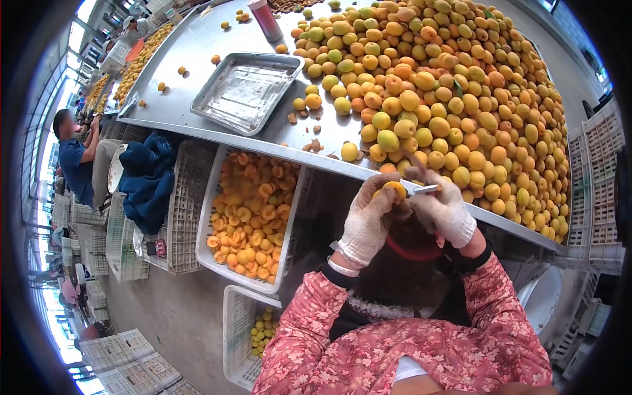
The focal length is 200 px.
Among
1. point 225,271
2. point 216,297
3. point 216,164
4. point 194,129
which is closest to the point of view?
point 194,129

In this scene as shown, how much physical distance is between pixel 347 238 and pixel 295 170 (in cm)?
41.4

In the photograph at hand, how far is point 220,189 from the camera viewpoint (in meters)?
0.67

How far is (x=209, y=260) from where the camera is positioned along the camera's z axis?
0.62 m

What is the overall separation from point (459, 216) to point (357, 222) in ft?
0.50

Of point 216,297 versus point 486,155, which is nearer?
point 486,155

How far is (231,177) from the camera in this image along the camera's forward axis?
0.69 m

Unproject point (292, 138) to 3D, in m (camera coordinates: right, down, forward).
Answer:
(-0.077, -0.141, 0.473)

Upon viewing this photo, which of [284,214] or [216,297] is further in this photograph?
[216,297]

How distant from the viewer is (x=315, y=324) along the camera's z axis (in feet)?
0.97

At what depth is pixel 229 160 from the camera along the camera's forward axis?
69.9 centimetres

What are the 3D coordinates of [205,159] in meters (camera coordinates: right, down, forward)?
(-0.492, -0.156, 0.726)

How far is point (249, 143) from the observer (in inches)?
17.06

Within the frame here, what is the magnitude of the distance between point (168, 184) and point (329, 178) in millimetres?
664

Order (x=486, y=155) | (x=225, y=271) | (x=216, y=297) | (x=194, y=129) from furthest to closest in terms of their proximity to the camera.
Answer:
(x=216, y=297) → (x=225, y=271) → (x=194, y=129) → (x=486, y=155)

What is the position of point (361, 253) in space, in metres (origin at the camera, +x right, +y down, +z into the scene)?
(0.056, 0.085, 0.294)

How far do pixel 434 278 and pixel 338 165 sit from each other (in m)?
0.65

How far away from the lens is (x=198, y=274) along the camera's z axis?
87.9cm

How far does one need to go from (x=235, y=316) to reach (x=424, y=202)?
730mm

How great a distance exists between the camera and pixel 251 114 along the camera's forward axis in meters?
0.49

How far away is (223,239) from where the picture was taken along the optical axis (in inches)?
24.41

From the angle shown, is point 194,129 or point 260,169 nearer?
point 194,129

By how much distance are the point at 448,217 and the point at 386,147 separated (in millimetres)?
193
